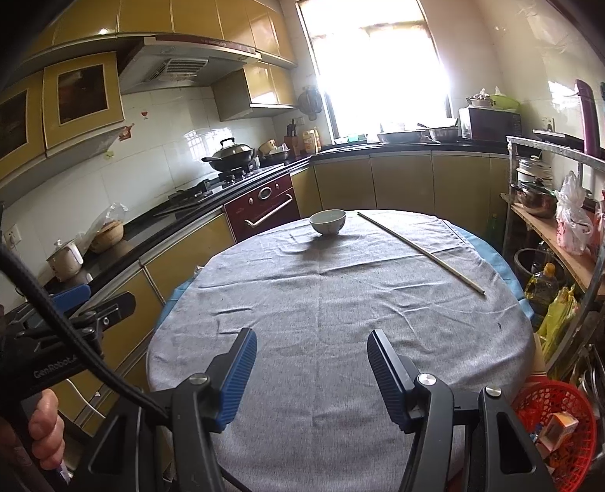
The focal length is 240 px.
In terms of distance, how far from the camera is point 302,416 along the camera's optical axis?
0.249 meters

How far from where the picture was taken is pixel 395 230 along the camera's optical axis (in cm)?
66.4

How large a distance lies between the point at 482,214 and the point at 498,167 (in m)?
0.356

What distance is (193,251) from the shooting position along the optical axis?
816 mm

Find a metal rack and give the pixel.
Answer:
[511, 190]

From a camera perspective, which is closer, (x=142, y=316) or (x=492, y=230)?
(x=142, y=316)

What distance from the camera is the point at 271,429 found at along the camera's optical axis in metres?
0.239

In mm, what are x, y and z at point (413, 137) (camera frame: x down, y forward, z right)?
(-787, 1436, 769)

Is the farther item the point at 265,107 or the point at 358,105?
the point at 358,105

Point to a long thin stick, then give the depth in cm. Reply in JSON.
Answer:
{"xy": [420, 250], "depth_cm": 53.4}

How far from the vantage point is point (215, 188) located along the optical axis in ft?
3.819

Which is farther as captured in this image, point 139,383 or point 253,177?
point 253,177

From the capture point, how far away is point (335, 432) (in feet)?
0.719

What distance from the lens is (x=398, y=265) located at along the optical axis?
1.658ft

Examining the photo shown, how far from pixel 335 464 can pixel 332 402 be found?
0.089m

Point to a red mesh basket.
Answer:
(558, 423)

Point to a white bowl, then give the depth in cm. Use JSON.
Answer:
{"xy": [328, 221], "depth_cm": 75.3}

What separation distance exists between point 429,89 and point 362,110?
683 mm

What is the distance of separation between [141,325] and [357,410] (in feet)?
2.259

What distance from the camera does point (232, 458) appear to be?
0.656ft

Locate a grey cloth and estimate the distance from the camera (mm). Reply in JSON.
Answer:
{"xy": [325, 307], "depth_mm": 442}

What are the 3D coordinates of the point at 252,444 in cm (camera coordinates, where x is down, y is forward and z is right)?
(24.8, 21.9, -6.7)
